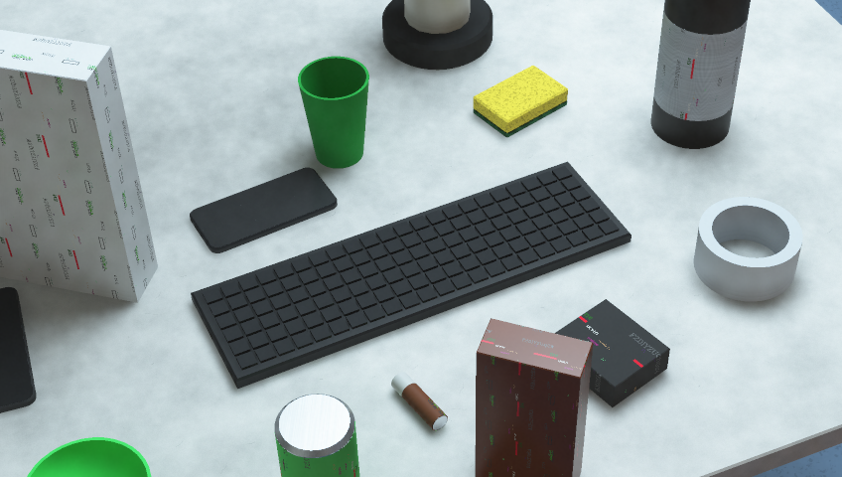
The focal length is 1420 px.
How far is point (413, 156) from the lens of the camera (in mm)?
1578

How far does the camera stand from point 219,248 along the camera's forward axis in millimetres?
1469

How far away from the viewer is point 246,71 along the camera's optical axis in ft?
5.568

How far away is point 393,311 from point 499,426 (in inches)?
9.09

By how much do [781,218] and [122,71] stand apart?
0.792 metres

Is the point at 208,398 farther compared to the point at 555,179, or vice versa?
the point at 555,179

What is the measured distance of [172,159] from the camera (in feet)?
5.194

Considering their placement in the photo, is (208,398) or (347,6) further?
(347,6)

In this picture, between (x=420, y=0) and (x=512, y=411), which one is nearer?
(x=512, y=411)

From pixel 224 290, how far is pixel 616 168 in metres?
0.452

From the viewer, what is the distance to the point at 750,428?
1.294m

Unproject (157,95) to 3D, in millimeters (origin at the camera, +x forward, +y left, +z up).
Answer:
(1666, 309, 167)

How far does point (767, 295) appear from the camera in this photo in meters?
1.405

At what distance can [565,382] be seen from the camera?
1.126 m

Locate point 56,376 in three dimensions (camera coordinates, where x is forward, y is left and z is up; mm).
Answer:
(1358, 349, -132)

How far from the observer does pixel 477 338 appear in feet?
4.531

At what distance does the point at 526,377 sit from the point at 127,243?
0.451 m
